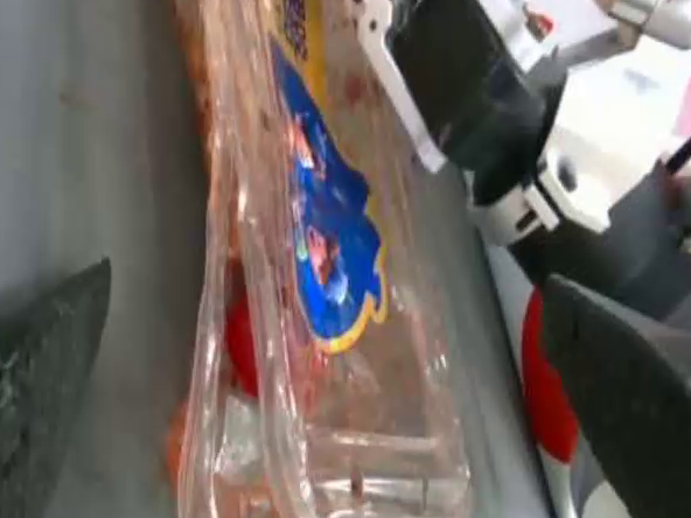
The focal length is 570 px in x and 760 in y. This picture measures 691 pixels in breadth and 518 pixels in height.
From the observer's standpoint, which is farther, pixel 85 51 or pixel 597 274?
pixel 597 274

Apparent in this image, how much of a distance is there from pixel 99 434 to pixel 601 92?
0.147 m

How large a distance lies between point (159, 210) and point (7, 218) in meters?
0.044

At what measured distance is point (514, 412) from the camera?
348 mm

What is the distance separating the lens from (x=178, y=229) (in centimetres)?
15.5

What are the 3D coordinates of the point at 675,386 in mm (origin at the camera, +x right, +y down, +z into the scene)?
(50, 15, 93)

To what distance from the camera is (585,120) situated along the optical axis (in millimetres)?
166

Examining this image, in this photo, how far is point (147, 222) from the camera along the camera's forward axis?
5.81 inches

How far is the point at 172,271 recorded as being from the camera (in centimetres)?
14.8

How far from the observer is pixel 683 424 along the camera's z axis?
91 mm

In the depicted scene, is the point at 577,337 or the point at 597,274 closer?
the point at 577,337

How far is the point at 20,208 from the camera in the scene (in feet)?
0.386

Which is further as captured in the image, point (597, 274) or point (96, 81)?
point (597, 274)

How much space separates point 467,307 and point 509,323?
5.5cm

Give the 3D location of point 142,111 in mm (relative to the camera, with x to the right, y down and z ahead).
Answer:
(-58, -32, 159)

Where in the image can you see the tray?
[328,424]

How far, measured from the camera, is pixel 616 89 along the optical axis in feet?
0.549

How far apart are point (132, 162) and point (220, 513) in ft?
0.255
